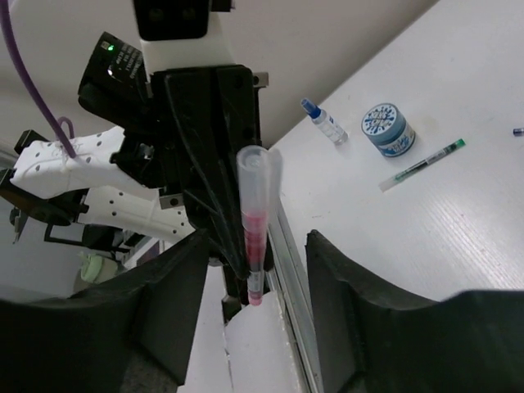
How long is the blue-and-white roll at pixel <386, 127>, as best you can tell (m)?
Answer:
0.092 metres.
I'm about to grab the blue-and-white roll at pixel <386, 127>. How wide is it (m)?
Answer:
0.061 metres.
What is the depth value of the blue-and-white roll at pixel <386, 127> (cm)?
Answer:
50.4 centimetres.
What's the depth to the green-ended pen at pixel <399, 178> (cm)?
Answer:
53.1 centimetres.
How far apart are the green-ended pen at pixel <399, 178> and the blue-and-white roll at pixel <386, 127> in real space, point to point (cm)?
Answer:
8.8 centimetres.
